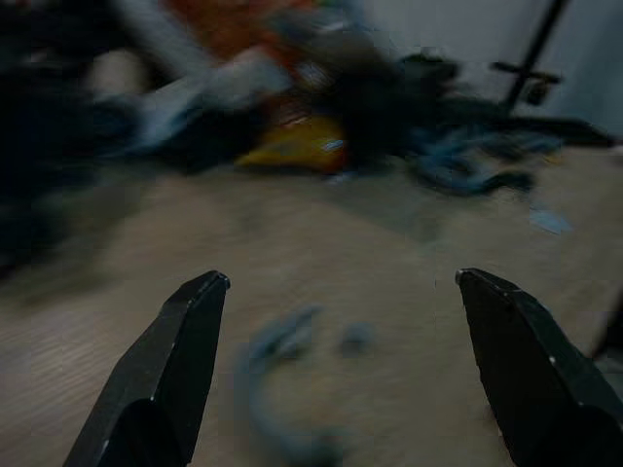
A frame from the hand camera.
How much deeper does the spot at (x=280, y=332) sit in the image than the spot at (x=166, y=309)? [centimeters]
about 17.1cm
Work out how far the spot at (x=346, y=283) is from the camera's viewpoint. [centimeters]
about 30.4cm
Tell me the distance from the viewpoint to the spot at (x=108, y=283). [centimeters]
about 26.8cm
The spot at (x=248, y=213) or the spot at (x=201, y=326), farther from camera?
the spot at (x=248, y=213)
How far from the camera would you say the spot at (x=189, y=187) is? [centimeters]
about 39.0cm
